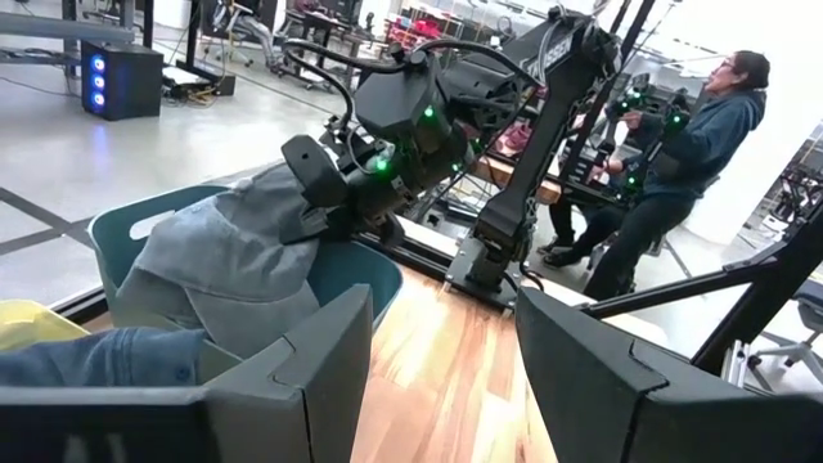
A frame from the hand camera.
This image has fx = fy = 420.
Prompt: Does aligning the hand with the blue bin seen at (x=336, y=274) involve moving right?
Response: no

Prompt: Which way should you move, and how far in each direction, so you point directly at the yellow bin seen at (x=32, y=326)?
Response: 330 mm to the left / 134 mm down

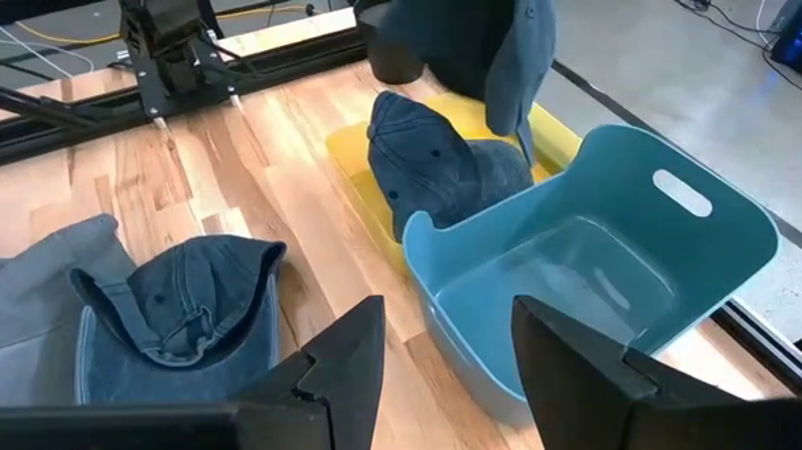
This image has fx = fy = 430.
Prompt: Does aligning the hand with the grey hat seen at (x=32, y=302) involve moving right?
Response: no

